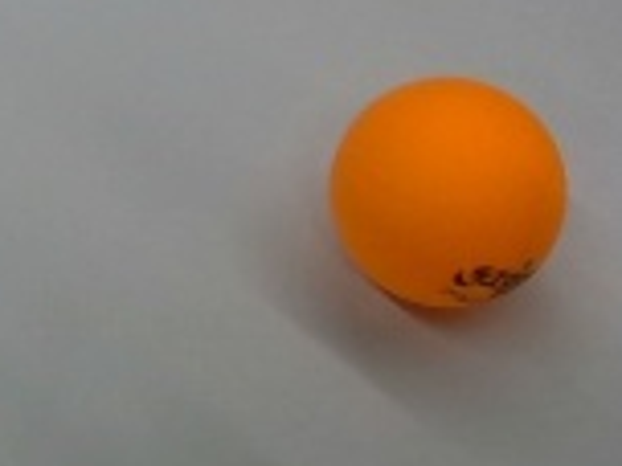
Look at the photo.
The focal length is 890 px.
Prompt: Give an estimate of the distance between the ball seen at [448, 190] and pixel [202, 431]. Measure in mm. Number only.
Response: 58

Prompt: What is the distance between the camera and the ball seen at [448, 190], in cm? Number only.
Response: 14.2

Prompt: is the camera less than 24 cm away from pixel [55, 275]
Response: yes

